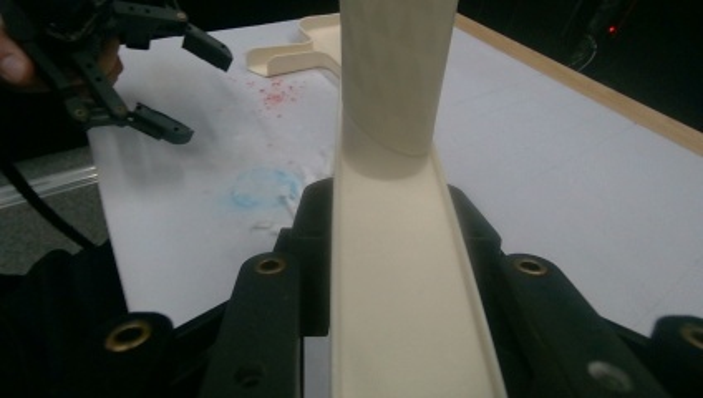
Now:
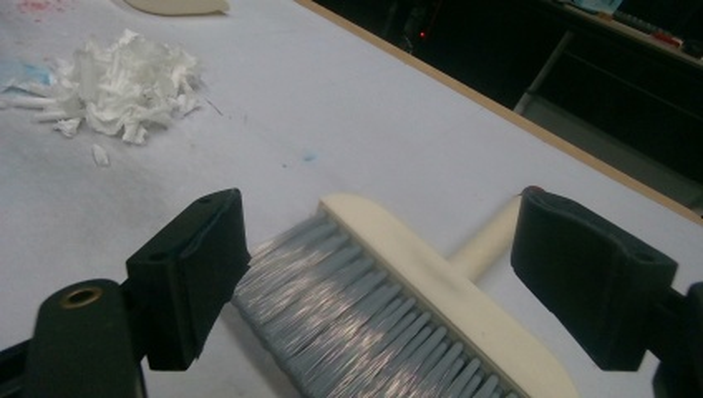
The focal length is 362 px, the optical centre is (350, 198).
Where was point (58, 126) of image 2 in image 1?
hidden
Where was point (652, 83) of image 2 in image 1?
out of view
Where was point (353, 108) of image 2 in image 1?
[585, 205]
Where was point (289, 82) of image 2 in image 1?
[505, 169]
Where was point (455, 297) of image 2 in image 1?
out of view
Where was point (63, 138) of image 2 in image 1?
hidden
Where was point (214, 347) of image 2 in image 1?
out of view
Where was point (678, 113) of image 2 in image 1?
out of view
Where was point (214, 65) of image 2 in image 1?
hidden
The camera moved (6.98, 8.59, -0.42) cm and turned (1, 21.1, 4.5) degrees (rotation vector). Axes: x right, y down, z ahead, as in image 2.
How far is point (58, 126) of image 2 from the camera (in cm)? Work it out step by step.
Match in image 1: hidden, so can't triangulate
Depth by eye ≈ 21.8 cm
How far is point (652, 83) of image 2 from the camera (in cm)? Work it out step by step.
Match in image 1: out of view, so can't triangulate
Depth by eye ≈ 128.7 cm
